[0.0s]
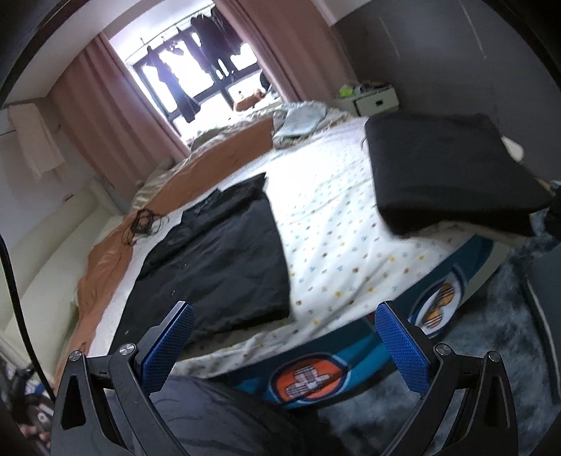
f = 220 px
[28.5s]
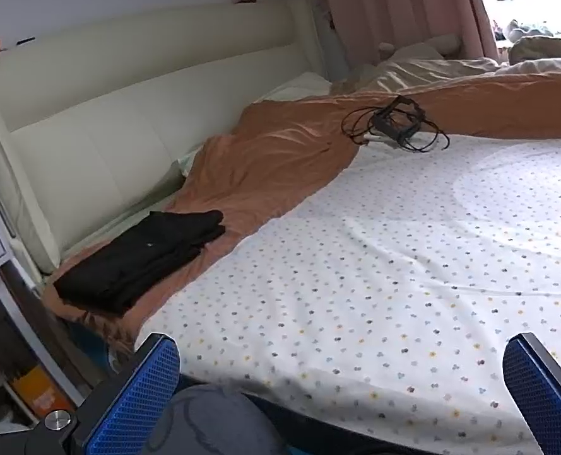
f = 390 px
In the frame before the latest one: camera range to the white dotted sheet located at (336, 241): 30 cm
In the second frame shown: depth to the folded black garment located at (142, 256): 69 cm
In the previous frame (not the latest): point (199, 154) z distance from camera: 101 cm
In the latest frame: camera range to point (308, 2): 187 cm
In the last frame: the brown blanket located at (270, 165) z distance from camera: 108 cm
